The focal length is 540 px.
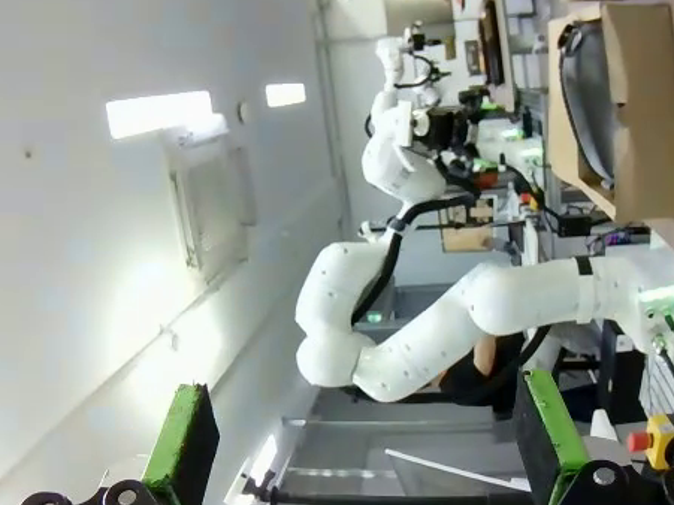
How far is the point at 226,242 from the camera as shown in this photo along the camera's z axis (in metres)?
3.458

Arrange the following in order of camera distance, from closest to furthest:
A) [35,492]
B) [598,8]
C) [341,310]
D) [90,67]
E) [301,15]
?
[598,8]
[341,310]
[35,492]
[90,67]
[301,15]

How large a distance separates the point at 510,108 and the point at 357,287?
1572mm

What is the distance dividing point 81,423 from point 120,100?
1.483 metres

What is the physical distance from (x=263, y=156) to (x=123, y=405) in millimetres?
2438

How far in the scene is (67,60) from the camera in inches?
79.29

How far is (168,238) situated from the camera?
2.806 metres

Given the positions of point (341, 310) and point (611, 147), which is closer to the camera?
point (611, 147)

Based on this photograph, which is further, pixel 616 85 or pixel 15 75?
pixel 15 75

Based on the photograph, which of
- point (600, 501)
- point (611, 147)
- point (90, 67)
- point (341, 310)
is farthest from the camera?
point (90, 67)

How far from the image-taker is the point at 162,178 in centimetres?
275.3

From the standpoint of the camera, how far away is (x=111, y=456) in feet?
7.121

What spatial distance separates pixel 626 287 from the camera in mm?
837

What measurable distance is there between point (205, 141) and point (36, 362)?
5.997 feet

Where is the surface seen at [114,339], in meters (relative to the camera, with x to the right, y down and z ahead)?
(-1.001, 0.395, 2.297)

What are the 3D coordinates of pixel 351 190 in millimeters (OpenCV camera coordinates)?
(177, -733, 6425)

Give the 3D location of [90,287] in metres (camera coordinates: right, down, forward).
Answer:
(-1.048, 0.150, 2.157)

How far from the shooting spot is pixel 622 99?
0.511 meters

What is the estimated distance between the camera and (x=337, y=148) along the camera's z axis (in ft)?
20.665

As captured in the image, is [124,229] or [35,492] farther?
[124,229]

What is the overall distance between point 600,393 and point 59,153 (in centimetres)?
258.8

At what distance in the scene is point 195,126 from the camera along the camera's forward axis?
309.9cm

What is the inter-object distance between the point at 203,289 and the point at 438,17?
4.187 meters
